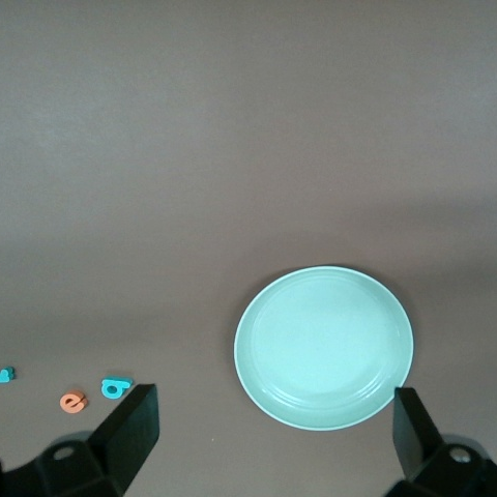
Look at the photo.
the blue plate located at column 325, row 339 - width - 19.8 centimeters.
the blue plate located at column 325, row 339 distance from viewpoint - 46.0 centimeters.
